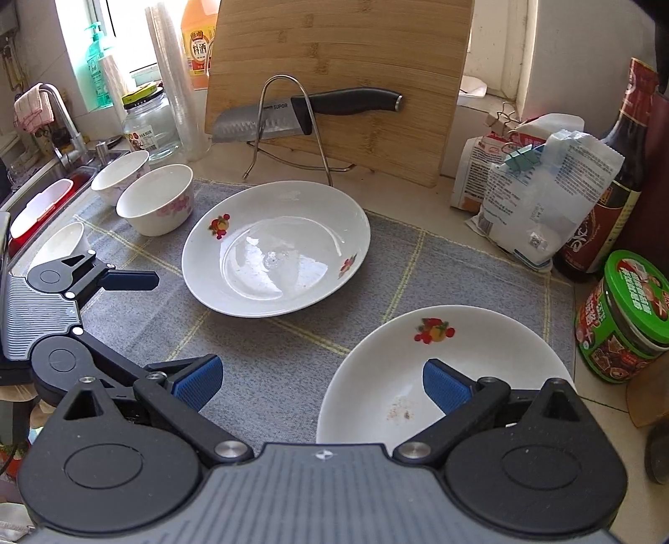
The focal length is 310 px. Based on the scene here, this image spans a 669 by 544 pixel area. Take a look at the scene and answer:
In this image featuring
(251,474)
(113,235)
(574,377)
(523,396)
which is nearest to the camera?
(251,474)

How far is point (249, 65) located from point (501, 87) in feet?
1.155

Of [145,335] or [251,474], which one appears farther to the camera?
[145,335]

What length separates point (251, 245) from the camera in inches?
12.33

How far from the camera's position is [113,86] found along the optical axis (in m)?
0.422

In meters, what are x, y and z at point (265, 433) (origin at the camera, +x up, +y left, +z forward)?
(-0.104, 0.041, 0.201)

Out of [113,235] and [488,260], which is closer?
[488,260]

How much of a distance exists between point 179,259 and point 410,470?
12.93 inches

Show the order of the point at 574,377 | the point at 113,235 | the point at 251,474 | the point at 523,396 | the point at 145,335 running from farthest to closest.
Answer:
the point at 113,235 → the point at 145,335 → the point at 574,377 → the point at 523,396 → the point at 251,474

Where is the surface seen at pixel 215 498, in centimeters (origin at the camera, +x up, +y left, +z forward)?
(-3.5, 1.8, 4.1)

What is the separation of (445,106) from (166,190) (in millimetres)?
349

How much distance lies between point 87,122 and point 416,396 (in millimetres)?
1133

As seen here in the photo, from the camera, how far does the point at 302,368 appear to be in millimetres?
232

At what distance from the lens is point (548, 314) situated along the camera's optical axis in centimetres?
23.6

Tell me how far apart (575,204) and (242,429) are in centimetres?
32.8

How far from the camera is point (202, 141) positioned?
459 mm

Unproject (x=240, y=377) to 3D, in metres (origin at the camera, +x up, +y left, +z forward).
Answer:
(-0.071, 0.065, 0.231)

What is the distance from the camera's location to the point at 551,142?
0.636 ft

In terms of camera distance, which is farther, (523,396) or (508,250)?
(508,250)

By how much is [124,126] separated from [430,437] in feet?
2.111

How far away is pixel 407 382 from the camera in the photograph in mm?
214

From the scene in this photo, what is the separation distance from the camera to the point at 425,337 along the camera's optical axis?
21.1cm

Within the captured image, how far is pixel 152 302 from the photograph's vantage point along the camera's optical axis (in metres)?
0.284
